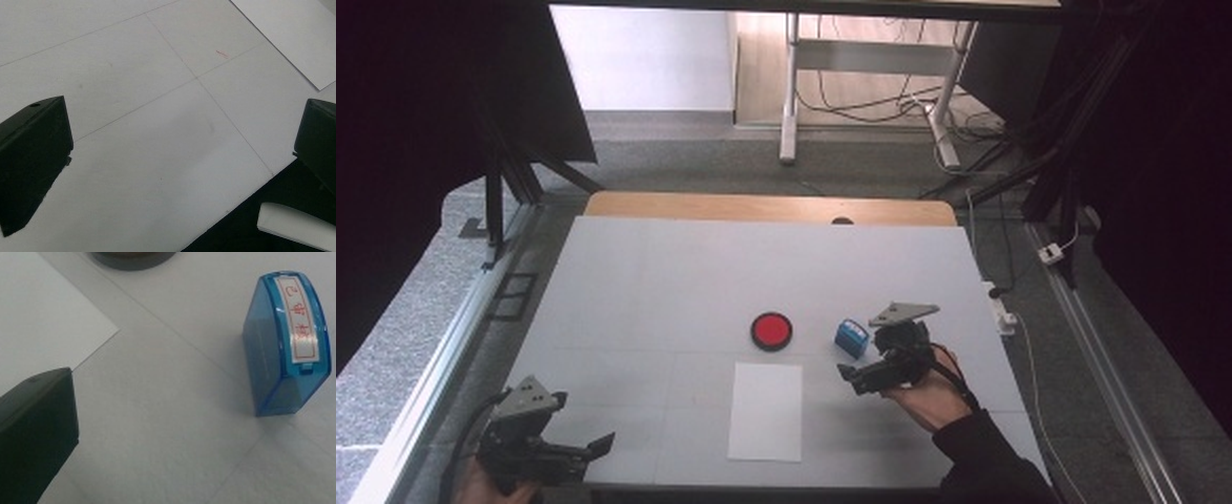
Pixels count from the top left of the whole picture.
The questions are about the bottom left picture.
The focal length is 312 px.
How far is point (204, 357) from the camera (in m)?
0.174
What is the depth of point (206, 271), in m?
0.199
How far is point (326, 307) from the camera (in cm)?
18.5
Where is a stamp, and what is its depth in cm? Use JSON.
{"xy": [287, 344], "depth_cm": 11.3}
